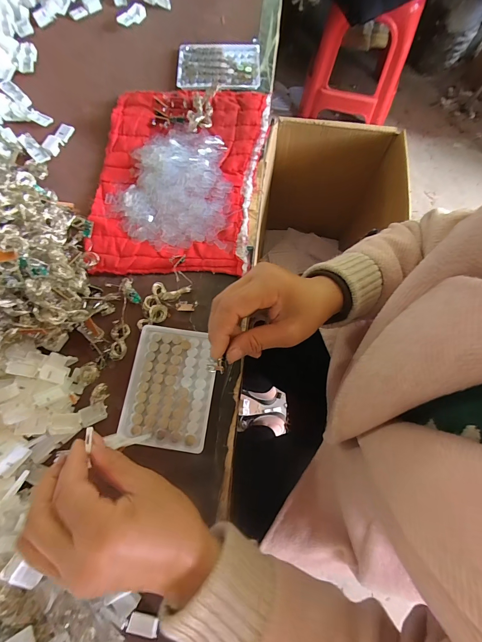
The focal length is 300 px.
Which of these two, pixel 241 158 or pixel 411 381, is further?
pixel 241 158

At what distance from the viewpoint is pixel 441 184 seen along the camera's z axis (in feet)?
4.140

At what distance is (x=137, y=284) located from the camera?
38.3 centimetres

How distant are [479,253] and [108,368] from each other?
14.59 inches

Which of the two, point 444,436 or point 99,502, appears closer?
point 99,502

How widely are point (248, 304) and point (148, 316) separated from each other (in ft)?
0.580

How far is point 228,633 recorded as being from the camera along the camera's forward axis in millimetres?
185

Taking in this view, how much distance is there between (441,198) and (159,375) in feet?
4.703

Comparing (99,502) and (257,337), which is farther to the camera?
(257,337)

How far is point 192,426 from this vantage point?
32.2 cm

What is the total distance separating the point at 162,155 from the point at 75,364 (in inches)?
11.87

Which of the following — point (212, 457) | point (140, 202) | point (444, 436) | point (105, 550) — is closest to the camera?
point (105, 550)

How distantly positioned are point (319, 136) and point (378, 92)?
0.708 m

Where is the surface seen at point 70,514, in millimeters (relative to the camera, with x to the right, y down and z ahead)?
(-104, 117, 179)

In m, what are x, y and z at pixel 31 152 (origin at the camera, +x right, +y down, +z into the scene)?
(-0.305, -0.246, 0.431)

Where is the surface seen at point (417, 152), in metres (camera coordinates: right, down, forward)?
(0.785, -0.749, 1.309)

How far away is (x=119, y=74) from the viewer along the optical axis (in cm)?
53.1

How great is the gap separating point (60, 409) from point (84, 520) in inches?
6.85

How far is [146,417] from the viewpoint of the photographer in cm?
32.3

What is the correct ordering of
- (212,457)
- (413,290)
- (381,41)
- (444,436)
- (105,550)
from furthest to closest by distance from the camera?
1. (381,41)
2. (212,457)
3. (413,290)
4. (444,436)
5. (105,550)

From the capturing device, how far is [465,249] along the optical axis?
216 millimetres

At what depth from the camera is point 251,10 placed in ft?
1.957

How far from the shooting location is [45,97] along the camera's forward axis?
468 mm
